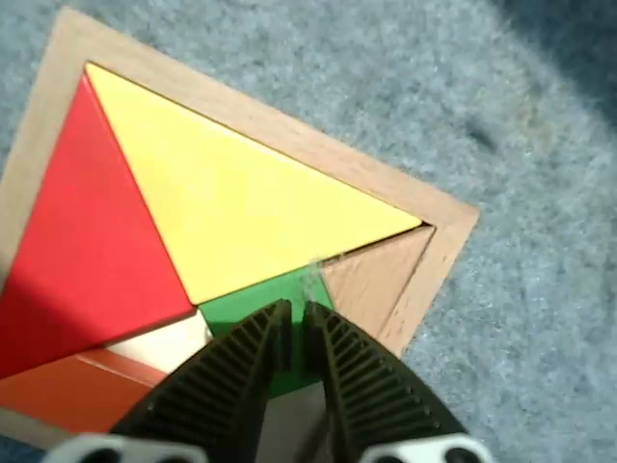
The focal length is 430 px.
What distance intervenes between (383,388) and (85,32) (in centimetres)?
11.1

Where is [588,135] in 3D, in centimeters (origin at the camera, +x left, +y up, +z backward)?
(-8.0, 2.9, -12.9)

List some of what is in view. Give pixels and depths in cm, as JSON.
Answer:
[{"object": "red triangle", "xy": [76, 222], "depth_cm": 11.7}, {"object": "square wooden tray", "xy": [241, 116], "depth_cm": 11.4}, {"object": "large yellow triangle", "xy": [231, 203], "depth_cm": 11.8}]

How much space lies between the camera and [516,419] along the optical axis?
0.145m

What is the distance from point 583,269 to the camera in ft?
0.447

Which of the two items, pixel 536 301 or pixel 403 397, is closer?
pixel 403 397

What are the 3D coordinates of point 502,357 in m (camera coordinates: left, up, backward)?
(-0.059, -0.040, -0.141)

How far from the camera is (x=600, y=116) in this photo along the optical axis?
128mm

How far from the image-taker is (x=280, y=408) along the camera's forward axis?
0.443 ft

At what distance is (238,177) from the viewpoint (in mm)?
117

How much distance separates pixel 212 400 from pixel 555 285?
10.9 cm

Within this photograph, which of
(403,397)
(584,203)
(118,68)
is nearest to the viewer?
(403,397)

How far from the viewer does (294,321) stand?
0.409 ft

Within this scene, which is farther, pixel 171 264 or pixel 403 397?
pixel 171 264

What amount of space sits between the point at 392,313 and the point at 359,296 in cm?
1.1

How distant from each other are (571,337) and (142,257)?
5.26 inches

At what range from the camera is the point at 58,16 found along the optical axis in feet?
0.380

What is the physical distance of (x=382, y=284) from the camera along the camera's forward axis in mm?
125
